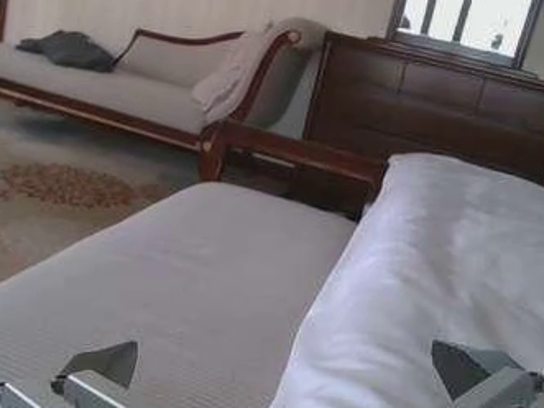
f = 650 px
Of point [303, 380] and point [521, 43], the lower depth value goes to point [303, 380].
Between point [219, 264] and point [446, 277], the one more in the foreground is point [446, 277].
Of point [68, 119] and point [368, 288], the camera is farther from point [68, 119].
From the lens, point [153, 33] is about 146 inches away.
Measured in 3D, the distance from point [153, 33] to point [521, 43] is 78 inches.
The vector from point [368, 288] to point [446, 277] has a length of 5 inches.
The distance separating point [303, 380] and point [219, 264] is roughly 22 inches.
